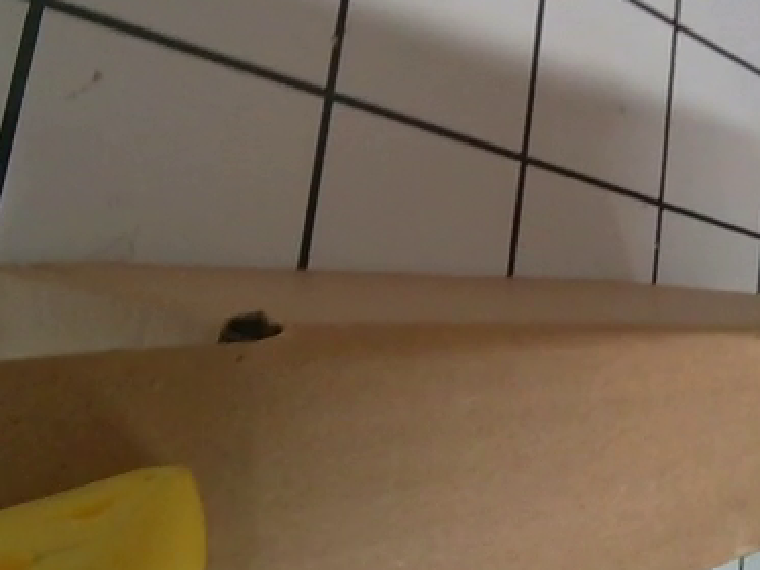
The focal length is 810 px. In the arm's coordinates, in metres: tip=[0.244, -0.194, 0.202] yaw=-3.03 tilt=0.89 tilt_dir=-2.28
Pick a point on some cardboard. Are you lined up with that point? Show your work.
Cardboard: at (437, 489)
Spot straight below the gripper: (374, 472)
Gap right in the picture ≈ 0.012 m
Gap up in the picture ≈ -0.004 m
Picture right, in the arm's axes = (cos(yaw), sin(yaw)) = (cos(-3.03), sin(-3.03)) = (-0.994, -0.111)
Picture up, in the arm's axes = (-sin(yaw), cos(yaw)) = (0.111, -0.994)
Move = gap right × picture right + gap up × picture up = 0.012 × (-0.994, -0.111) + (-0.004) × (0.111, -0.994) = (-0.012, 0.003) m
Goal = tip + move = (0.244, -0.194) + (-0.012, 0.003) = (0.232, -0.191) m
Length of the move = √((-0.012)² + 0.003²) = 0.012 m
Lined up (within 0.02 m)? 0.012 < 0.02, so yes
